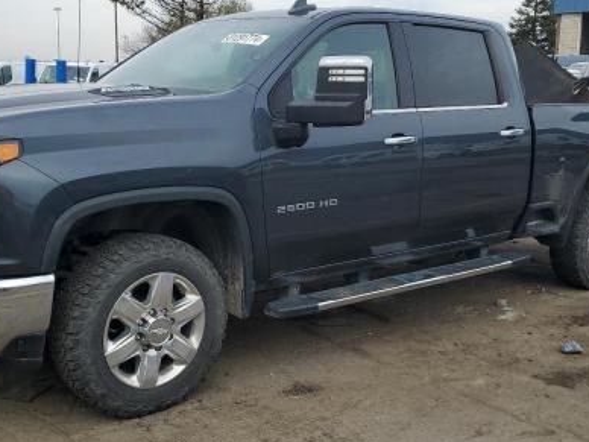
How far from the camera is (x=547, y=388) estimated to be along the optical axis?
15.1ft

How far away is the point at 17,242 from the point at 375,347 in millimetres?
2490

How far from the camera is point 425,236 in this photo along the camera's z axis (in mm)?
5202

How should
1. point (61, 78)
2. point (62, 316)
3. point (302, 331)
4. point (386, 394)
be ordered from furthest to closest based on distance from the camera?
point (61, 78), point (302, 331), point (386, 394), point (62, 316)

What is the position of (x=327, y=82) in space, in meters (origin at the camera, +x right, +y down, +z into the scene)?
(0.16, -0.67, 4.13)

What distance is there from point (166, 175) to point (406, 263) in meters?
1.99

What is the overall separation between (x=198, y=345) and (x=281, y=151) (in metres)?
1.07

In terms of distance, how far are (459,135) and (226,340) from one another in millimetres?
1899

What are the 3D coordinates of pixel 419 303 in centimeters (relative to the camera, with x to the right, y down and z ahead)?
(91, 60, 618)

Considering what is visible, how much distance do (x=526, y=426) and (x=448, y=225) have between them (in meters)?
1.56

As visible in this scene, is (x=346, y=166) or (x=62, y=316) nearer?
(x=62, y=316)

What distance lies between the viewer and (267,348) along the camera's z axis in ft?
16.8

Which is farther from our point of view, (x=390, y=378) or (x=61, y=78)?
(x=61, y=78)

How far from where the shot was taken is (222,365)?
4.77 metres

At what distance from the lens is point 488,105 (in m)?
5.54

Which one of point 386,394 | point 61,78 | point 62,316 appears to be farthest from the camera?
point 61,78

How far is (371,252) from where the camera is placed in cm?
492

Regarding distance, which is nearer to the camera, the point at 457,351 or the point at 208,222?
the point at 208,222

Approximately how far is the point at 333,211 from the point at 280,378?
3.17ft

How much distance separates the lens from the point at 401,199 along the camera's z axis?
492 centimetres

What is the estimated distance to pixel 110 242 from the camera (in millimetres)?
3896

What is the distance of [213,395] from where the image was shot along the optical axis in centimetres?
434

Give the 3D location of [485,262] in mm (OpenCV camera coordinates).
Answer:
(1248, 272, 5602)
